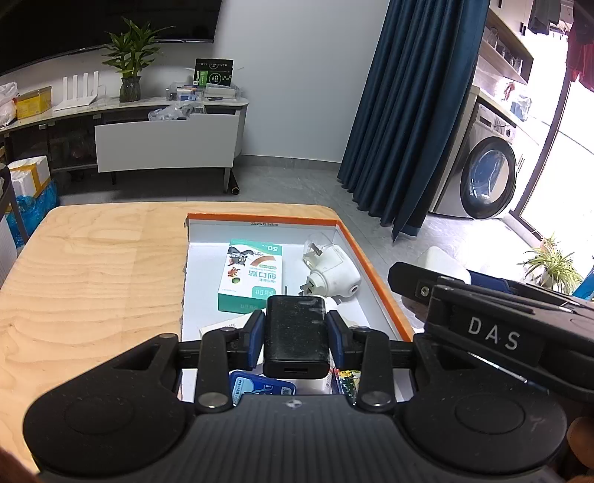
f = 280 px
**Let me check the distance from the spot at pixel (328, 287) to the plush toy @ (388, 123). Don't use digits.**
Not visible.

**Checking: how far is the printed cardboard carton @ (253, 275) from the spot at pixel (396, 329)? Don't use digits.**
One hundred seventy-two millimetres.

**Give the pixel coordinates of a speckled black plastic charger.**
(296, 336)

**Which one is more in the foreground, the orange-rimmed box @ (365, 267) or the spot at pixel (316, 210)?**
The orange-rimmed box @ (365, 267).

